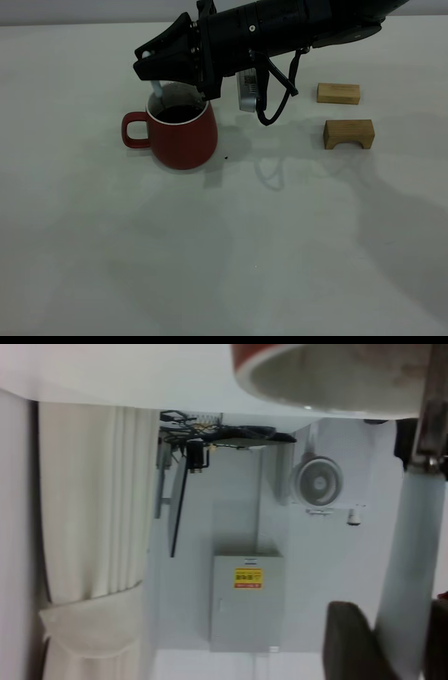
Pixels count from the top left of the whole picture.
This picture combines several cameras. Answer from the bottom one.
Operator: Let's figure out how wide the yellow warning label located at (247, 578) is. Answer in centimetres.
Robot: roughly 14.0 cm
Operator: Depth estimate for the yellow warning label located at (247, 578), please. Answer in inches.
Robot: roughly 83.7 in
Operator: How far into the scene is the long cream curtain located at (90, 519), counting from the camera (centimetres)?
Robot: roughly 61.9 cm
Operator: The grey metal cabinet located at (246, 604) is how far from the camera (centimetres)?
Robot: roughly 214.3 cm
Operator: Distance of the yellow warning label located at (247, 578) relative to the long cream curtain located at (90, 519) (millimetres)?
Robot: roughly 1573 mm
